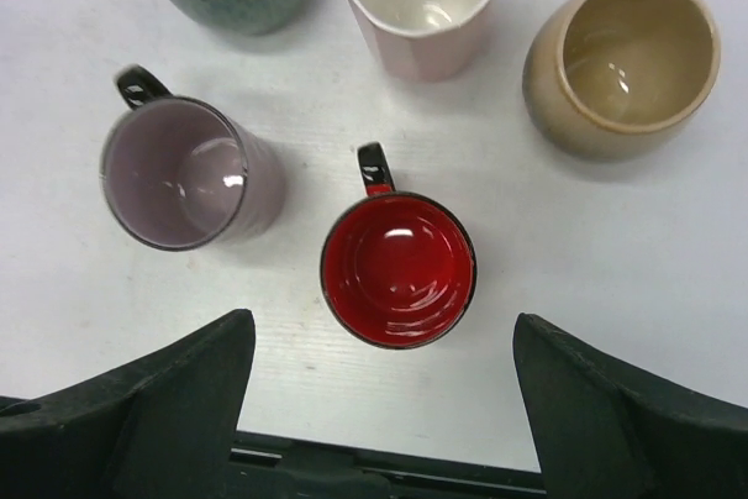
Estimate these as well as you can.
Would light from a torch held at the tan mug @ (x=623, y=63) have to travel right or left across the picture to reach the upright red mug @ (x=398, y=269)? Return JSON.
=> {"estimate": "left"}
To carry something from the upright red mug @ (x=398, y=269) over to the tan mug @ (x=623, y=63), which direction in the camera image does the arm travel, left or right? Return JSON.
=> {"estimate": "right"}
